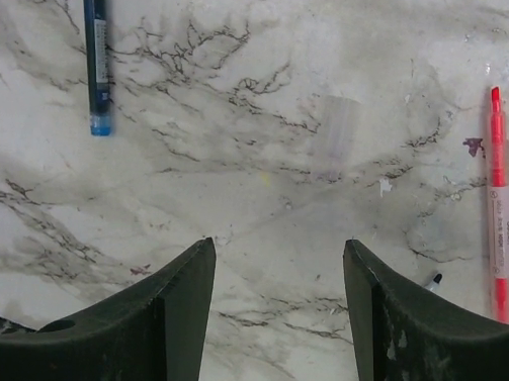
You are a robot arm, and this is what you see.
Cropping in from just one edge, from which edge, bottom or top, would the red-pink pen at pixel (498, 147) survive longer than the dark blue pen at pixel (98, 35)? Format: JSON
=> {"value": "top"}
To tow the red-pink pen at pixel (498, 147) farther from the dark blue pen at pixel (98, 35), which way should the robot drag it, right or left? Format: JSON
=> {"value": "right"}
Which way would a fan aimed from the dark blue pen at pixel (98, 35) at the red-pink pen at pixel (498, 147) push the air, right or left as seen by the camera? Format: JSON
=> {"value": "right"}
